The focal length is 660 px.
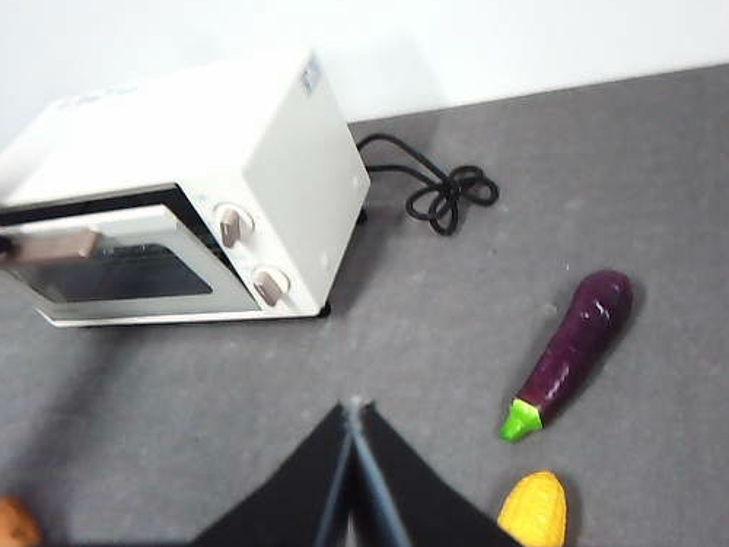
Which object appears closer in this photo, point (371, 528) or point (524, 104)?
point (371, 528)

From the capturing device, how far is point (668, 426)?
1.519 ft

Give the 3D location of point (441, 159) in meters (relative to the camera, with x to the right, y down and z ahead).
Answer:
(0.092, -0.137, 0.795)

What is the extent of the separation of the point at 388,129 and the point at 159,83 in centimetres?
31.0

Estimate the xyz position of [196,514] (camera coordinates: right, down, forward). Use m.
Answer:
(-0.141, 0.202, 0.546)

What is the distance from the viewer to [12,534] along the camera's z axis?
53.6 cm

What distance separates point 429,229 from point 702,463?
35.7 cm

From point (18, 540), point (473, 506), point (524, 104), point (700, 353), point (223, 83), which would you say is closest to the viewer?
point (473, 506)

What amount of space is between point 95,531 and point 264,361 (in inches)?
8.27

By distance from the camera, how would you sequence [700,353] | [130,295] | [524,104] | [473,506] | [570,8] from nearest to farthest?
[473,506]
[700,353]
[130,295]
[570,8]
[524,104]

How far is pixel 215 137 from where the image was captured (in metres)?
0.56

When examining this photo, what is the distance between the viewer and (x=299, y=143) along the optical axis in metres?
0.61

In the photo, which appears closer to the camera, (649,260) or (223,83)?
(649,260)

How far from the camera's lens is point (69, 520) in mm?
588

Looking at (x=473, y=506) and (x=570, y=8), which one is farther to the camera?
(x=570, y=8)

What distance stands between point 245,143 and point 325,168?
0.13 meters

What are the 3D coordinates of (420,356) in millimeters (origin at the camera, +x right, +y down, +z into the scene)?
(50, 75, 586)

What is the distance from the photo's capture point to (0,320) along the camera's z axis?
2.865 feet

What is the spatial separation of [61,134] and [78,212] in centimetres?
12.4

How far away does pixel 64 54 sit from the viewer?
37.85 inches

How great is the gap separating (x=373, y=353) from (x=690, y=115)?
41.6cm

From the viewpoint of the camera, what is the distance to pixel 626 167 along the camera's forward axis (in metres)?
0.67

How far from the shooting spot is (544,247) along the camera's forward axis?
632mm
